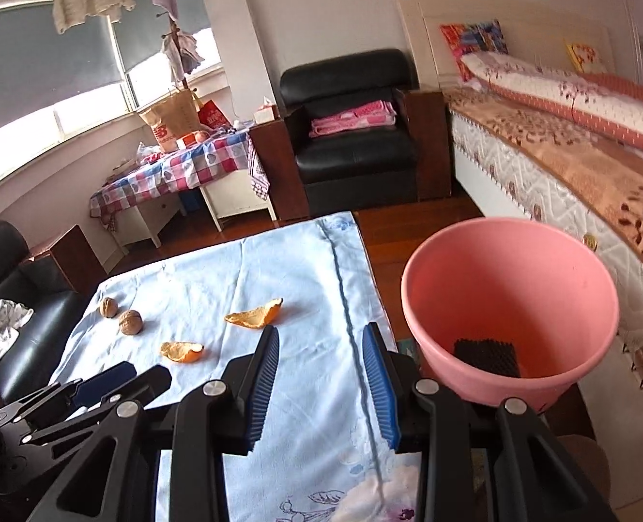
distance camera the spot at column 104, row 330
Report lengths in centimetres. Format: JSON

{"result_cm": 37.9}

Along the viewing direction, how far away is the spot at column 476, row 116 in centimetres? Format: JSON

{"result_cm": 86.5}

Estimate how far from the lens the spot at column 179, row 47 is. Report lengths in centimetres. Format: JSON

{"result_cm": 139.6}

Camera-wise, the spot at column 320, row 101 or the spot at column 70, row 330, which is closer? Format: JSON

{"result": "spot at column 70, row 330"}

camera to the spot at column 552, row 150 longer than camera to the spot at column 376, row 66? Format: JSON

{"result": false}

how far apart the spot at column 376, row 66 and the spot at column 320, row 101
Report lengths in centimetres. Format: JSON

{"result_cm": 40.8}

Give me the direct distance from the spot at column 552, row 150 to the spot at column 476, row 116. Report lengths in centimetres. Format: JSON

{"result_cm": 44.7}

How far is the spot at column 70, row 330 from the spot at column 179, row 47 in centimetres? Format: JSON

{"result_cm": 174.2}

